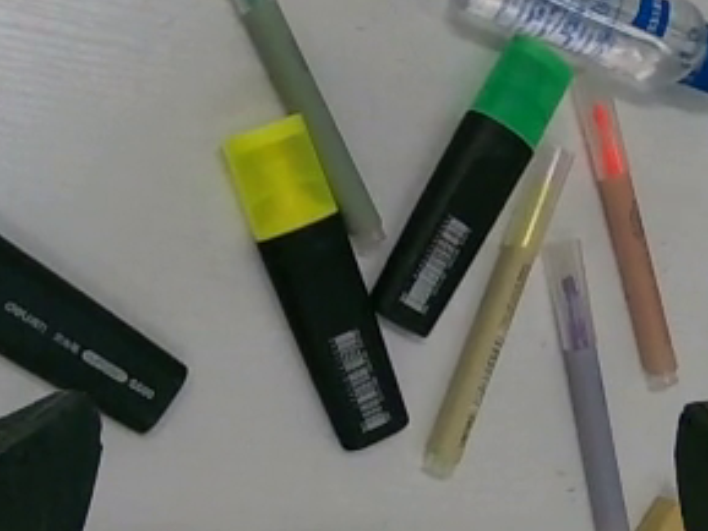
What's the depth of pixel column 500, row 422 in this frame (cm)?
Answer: 32.8
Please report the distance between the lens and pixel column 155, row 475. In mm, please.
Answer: 287
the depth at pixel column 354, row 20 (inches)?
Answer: 12.2
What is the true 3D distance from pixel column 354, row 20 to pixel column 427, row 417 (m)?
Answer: 0.132
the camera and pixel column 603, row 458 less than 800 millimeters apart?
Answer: Yes.
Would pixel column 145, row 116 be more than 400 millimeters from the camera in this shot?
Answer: No.
